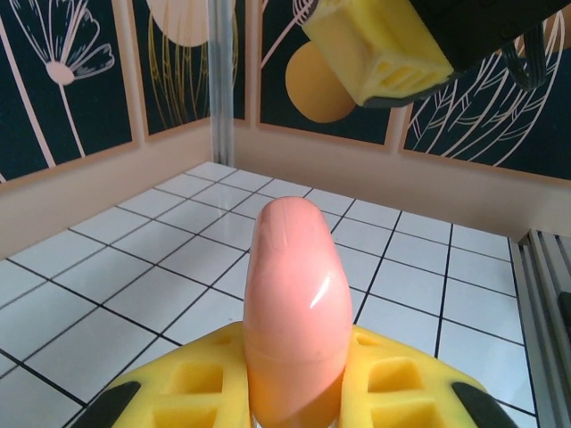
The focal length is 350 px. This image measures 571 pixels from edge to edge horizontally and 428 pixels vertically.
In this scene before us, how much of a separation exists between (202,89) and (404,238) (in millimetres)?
566

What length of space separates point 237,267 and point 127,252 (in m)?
0.178

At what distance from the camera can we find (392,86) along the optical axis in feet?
0.389

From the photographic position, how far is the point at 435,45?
12.6 centimetres

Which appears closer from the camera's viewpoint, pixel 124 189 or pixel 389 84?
pixel 389 84

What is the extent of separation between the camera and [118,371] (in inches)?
14.59

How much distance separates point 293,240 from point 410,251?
22.75 inches

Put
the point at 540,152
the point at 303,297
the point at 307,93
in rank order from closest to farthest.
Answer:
the point at 303,297
the point at 540,152
the point at 307,93

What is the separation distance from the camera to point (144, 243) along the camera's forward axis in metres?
0.576

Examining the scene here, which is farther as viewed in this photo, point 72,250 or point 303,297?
point 72,250

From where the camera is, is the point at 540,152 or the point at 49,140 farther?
the point at 540,152

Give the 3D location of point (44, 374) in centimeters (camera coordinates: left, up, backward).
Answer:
(24.8, -16.4, -36.1)

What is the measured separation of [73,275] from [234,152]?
1.778ft

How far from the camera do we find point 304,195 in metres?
0.773

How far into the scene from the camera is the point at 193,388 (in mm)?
68

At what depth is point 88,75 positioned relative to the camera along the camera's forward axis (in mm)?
568

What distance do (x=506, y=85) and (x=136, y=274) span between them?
2.300ft

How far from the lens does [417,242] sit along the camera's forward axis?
633 mm

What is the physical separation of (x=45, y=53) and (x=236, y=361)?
1.986ft

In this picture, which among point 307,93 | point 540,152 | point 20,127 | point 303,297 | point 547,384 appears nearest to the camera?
point 303,297

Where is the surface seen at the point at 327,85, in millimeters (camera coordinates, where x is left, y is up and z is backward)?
(-96, 286, -770)

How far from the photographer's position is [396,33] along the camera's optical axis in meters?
0.100

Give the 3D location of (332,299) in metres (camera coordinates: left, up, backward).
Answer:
(-0.009, -0.015, -0.064)
